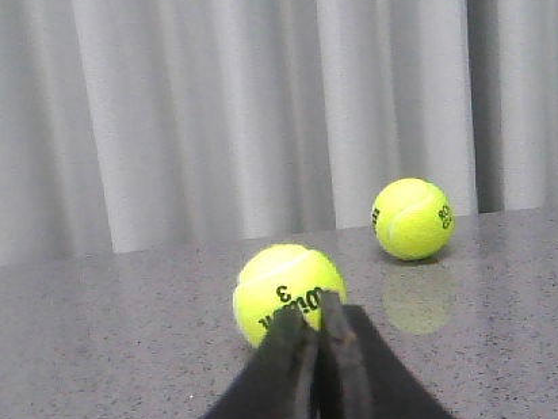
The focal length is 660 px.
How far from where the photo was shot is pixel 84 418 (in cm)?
36.9

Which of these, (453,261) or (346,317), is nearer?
(346,317)

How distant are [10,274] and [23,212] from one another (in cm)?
6.7

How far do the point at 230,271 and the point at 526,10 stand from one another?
372mm

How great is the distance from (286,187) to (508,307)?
31.2cm

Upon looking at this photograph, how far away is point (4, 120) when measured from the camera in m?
0.680

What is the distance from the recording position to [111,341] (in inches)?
18.55

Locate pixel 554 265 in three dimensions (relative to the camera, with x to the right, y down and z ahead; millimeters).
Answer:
(209, 42, 497)

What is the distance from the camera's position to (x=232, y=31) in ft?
2.095

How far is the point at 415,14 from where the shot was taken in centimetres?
64.2

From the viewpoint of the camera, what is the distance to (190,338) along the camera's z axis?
1.494 ft

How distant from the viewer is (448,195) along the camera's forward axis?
675 mm

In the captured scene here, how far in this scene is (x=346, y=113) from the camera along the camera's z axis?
652mm

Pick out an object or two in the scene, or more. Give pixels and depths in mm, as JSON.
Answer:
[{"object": "tennis ball", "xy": [285, 294], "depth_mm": 379}]

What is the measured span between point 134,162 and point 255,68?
0.511ft

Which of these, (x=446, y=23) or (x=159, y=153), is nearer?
(x=446, y=23)

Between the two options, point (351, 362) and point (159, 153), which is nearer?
point (351, 362)

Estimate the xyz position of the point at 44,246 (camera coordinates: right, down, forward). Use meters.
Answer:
(-0.247, 0.038, 0.719)
